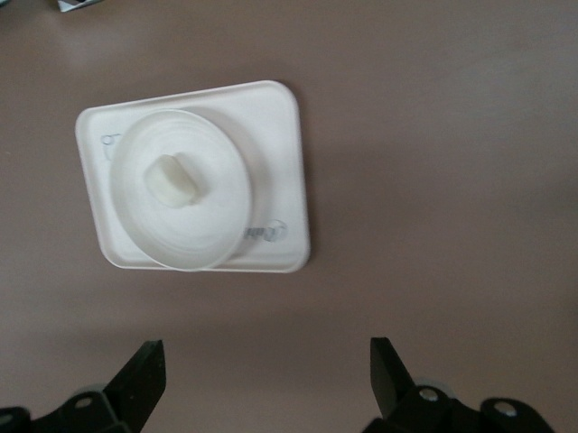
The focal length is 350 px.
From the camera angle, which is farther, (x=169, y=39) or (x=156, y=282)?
(x=156, y=282)

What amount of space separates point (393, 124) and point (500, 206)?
132mm

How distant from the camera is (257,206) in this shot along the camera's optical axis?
415 mm

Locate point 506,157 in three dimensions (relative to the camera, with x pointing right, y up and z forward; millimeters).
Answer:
(203, 57, 328)

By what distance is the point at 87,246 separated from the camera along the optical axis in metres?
0.52

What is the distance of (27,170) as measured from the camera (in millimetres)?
521

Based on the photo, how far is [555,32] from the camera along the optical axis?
11.62 inches

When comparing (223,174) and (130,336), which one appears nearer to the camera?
(223,174)

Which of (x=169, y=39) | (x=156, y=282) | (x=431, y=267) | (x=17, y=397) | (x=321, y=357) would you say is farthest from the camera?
(x=17, y=397)

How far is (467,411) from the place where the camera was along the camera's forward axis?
10.2 cm

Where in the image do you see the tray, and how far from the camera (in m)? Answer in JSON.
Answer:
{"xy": [280, 161], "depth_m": 0.394}

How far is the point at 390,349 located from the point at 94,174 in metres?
0.48

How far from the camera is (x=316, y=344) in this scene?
43.9 cm

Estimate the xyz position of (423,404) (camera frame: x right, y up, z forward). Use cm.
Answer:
(3.8, -5.3, 9.9)

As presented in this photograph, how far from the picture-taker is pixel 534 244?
33.8 cm

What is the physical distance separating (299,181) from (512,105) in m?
0.22

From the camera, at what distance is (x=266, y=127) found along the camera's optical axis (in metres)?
0.39

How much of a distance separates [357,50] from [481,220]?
0.691 feet
